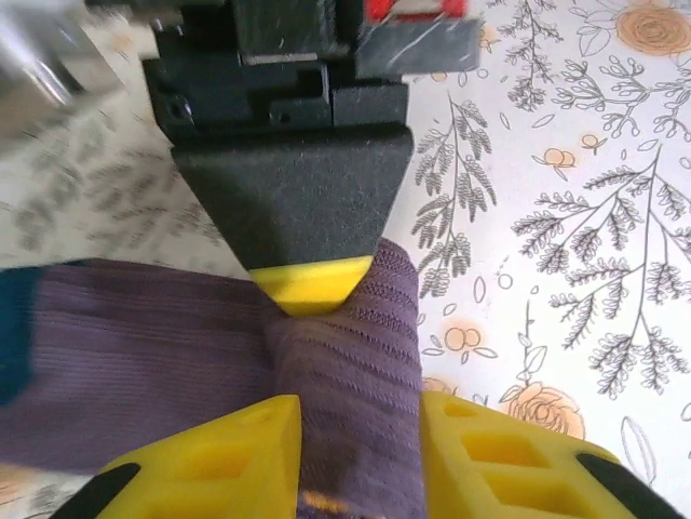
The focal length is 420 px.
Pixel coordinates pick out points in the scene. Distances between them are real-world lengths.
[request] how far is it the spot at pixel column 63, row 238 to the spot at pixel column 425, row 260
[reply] About 16.5 centimeters.
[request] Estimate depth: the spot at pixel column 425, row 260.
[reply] Maybe 17.7 centimeters.
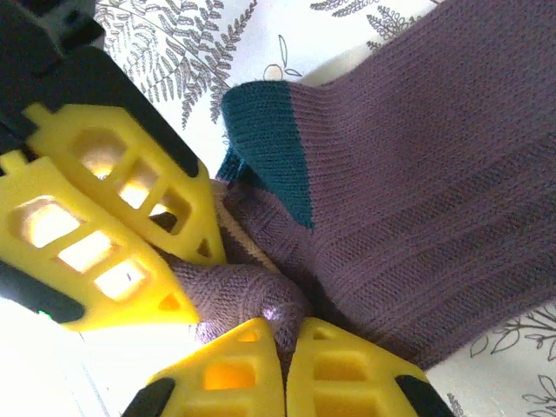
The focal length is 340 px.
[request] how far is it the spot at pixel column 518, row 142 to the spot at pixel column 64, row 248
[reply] About 10.2 centimeters.
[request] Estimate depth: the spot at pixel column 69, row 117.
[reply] Maybe 7.1 centimeters.
